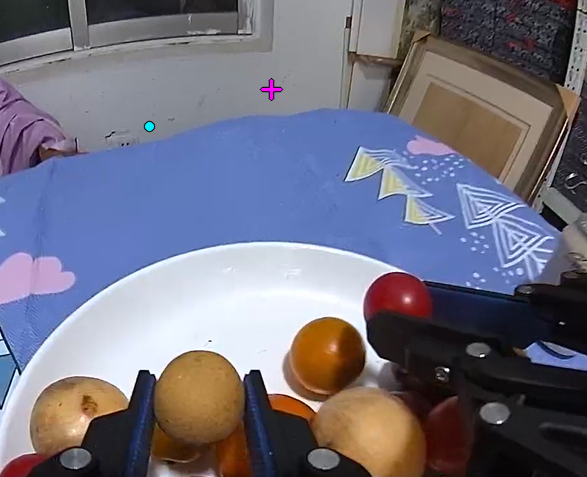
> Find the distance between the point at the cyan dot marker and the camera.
1172 millimeters
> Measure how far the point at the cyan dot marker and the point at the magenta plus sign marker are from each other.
423 millimeters
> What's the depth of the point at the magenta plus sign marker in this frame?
1294 millimeters
